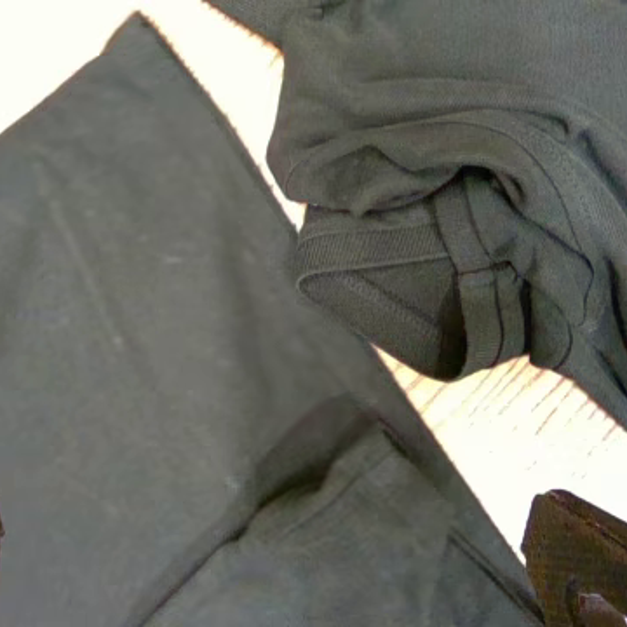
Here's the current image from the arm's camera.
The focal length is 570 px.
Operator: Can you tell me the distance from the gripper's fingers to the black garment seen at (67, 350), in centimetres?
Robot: about 18.7 centimetres
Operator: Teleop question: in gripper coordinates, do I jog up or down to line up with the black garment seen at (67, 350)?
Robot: down
